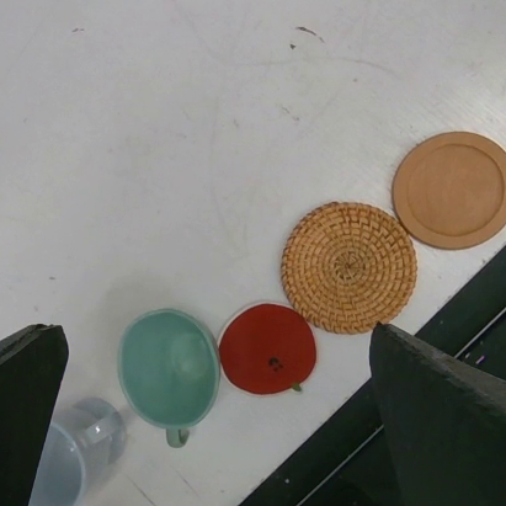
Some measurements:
Between the mint green cup at (x=170, y=353) and the red coaster at (x=267, y=347), how far is it? Spell it out.
nine centimetres
need width of the mint green cup
Spell it out.
nine centimetres
The tan round coaster at (x=347, y=264) width? Spell it out.
eleven centimetres
I'd like the distance from the camera to the tan round coaster at (x=347, y=264). Spell it out.
forty-three centimetres
